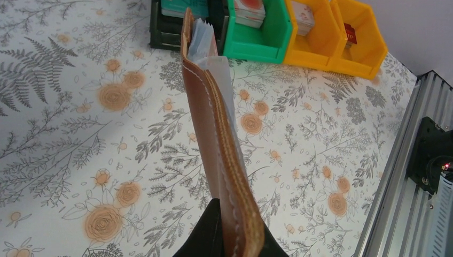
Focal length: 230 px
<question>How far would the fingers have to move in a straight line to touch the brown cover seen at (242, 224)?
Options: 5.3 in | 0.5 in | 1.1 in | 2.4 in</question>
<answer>1.1 in</answer>
